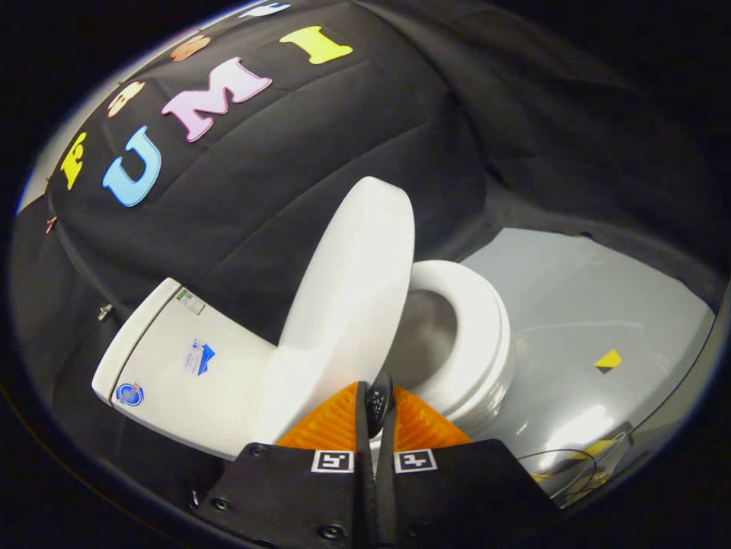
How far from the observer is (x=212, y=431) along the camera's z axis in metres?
0.279

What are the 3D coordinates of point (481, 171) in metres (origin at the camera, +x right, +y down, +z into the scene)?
(0.468, -0.492, 0.864)

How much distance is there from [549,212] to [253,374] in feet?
3.478

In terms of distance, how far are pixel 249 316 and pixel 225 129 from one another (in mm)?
809

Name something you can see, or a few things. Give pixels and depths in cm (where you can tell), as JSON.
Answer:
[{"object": "glossy grey floor", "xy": [604, 306]}, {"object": "black cloth wall", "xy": [262, 206], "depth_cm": 74.3}, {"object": "tank", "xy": [186, 366], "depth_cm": 33.8}, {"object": "toilet lid", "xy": [346, 306]}, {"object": "small yellow marker", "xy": [609, 359]}, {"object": "seat", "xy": [471, 335]}]

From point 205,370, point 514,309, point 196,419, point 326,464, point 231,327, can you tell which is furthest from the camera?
point 514,309

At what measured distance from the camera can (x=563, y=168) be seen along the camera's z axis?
532 millimetres

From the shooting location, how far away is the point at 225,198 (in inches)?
27.34

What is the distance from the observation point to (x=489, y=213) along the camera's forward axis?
3.181 ft

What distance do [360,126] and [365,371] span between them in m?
0.830

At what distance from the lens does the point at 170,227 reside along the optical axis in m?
0.670

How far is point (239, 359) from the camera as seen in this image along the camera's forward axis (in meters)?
0.428

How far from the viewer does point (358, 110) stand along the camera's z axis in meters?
0.653

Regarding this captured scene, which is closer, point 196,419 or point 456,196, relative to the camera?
point 196,419

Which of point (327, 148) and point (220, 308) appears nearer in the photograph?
point (327, 148)

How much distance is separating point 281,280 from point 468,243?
771 millimetres

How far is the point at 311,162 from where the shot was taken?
71.2 centimetres

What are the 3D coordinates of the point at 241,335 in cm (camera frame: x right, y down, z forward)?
(-26.4, 14.4, 47.1)
